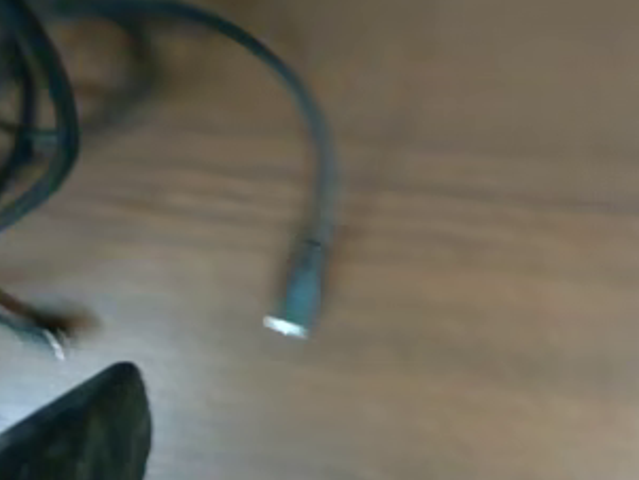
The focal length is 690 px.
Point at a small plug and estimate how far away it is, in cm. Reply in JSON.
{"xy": [291, 321], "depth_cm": 31.0}
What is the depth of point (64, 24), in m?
0.35
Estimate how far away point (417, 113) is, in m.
0.30
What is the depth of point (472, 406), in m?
0.29
